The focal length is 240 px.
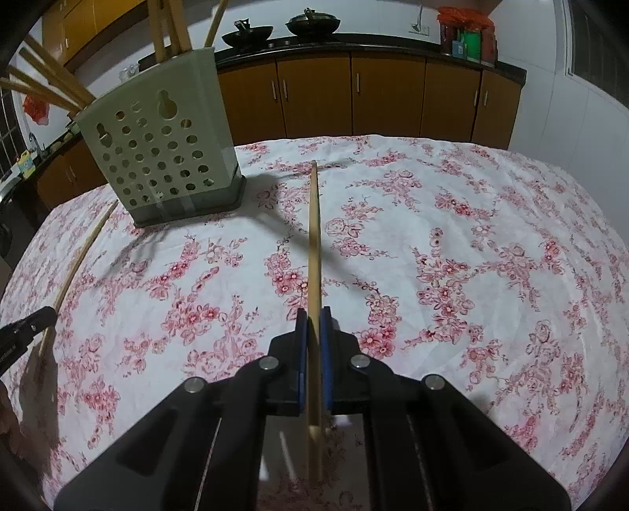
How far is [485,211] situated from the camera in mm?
187

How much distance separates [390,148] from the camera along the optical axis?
27.3 centimetres

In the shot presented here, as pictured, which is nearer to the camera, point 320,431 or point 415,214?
point 320,431

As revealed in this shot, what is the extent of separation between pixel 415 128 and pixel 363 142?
1.222 meters

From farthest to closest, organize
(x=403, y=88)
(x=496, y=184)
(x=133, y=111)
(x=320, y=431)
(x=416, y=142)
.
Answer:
1. (x=403, y=88)
2. (x=416, y=142)
3. (x=496, y=184)
4. (x=133, y=111)
5. (x=320, y=431)

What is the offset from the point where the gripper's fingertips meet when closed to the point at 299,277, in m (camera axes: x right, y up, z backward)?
(-0.010, 0.023, -0.025)

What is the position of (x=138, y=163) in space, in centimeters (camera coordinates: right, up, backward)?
(-15.1, 8.0, -15.7)

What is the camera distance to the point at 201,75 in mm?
118

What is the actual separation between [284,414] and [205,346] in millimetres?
84

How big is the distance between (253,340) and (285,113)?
1.323 m

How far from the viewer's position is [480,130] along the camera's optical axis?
112.4 cm

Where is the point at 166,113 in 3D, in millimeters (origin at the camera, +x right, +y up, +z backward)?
(-108, 105, -130)

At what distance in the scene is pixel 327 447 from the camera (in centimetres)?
8.7

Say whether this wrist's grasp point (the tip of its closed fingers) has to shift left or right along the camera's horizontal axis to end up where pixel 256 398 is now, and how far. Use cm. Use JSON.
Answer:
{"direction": "left", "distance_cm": 1.7}

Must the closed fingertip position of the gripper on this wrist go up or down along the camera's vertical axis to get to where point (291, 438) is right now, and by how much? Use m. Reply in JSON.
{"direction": "down", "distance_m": 0.051}

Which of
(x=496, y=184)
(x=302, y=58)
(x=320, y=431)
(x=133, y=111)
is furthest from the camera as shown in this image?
(x=302, y=58)

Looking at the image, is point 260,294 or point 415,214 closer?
point 260,294

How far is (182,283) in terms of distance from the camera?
157 mm

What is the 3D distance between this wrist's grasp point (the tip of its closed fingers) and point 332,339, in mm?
41

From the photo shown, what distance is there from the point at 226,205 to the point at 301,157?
111mm

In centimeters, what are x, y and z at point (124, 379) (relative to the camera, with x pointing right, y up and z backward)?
(-12.5, -8.1, -10.8)

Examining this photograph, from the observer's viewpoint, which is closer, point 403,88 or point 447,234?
point 447,234

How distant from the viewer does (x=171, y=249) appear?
7.15 inches

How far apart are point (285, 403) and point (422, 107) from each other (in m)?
1.495

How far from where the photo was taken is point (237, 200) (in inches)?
8.27

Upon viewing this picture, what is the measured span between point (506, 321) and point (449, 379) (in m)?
0.060

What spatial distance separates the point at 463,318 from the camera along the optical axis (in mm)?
122
